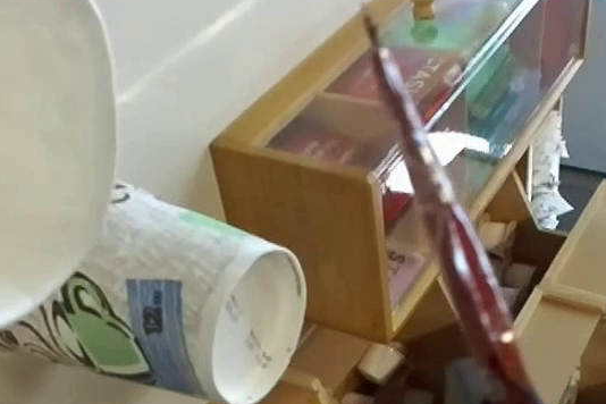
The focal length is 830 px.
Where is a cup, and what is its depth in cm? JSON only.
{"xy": [175, 312], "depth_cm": 27.6}
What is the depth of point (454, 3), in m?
0.529
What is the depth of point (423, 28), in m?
0.508
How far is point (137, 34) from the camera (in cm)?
36.1
